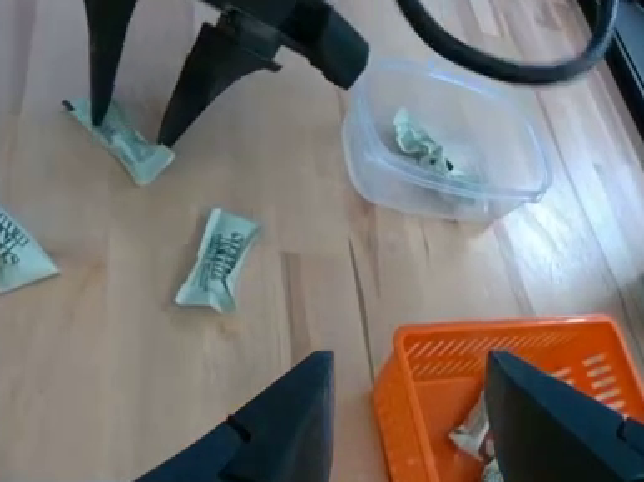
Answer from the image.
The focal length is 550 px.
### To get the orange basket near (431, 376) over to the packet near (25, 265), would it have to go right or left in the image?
left

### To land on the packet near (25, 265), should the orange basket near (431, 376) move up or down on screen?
up

